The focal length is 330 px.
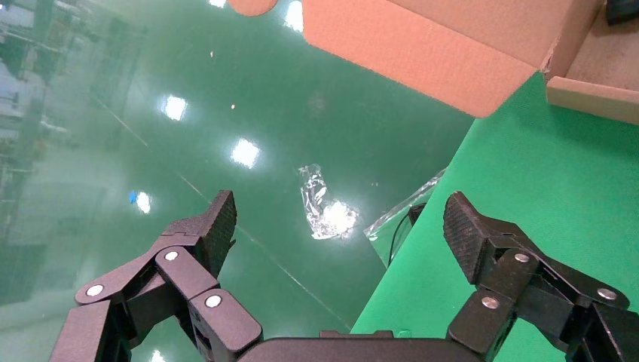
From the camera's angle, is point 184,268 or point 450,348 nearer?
point 450,348

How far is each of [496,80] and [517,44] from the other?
2.5cm

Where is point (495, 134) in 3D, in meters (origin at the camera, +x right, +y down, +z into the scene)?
(0.146, -0.042, 0.271)

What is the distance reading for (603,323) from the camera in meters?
0.082

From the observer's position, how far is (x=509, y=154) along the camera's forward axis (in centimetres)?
26.5

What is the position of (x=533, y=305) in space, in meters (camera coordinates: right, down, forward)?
(0.067, 0.038, 0.102)

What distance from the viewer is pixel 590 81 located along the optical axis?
0.769 feet

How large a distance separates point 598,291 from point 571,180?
0.601 feet

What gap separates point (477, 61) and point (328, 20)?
0.316 ft

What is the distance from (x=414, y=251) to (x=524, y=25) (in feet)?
0.646

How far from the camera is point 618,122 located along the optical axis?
0.224m

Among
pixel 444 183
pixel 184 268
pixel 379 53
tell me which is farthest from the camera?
pixel 444 183

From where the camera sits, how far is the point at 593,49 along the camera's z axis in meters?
0.234

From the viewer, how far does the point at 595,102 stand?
207 mm

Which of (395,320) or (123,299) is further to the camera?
(395,320)

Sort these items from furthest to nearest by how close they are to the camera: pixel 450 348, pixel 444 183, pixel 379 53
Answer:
pixel 444 183 > pixel 379 53 > pixel 450 348

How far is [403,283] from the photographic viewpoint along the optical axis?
311 millimetres

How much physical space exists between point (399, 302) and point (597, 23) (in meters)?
0.271

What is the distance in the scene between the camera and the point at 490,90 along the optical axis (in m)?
0.206

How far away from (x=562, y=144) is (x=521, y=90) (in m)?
0.053

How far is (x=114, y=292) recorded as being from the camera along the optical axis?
0.091 m

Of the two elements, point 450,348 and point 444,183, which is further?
point 444,183

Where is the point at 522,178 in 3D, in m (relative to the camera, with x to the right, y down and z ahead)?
(0.160, -0.005, 0.258)
